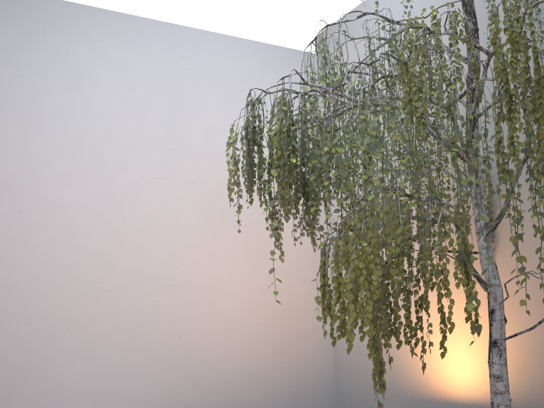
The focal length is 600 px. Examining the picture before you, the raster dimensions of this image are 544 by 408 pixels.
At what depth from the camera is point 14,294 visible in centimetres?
416

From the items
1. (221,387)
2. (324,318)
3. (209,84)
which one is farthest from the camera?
(209,84)

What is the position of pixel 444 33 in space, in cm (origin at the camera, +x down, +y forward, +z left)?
(-72, 245, -70)

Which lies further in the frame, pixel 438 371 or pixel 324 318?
pixel 438 371

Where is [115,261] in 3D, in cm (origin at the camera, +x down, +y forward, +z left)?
(40, 445, 102)

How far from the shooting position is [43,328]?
419cm

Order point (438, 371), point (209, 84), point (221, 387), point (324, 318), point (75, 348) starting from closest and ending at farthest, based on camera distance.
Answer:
point (324, 318) → point (438, 371) → point (75, 348) → point (221, 387) → point (209, 84)

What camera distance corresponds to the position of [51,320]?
13.9 feet

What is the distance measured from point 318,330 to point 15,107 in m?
2.67

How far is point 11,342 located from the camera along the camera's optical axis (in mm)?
4111

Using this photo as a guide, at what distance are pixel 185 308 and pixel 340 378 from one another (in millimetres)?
1413

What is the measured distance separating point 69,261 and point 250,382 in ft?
5.09

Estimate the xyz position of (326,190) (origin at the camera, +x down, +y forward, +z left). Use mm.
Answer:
(-56, 2439, -212)

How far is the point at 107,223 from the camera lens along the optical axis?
4.47 metres

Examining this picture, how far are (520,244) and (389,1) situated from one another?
224 centimetres

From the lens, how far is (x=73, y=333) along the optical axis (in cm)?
426

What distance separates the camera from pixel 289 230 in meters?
5.07

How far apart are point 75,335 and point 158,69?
1960 millimetres

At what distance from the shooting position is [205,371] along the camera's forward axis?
4581mm

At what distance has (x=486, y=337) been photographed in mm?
3515

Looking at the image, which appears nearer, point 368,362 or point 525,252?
point 525,252

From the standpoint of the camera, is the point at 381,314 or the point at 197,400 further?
the point at 197,400

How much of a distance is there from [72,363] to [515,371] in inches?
110
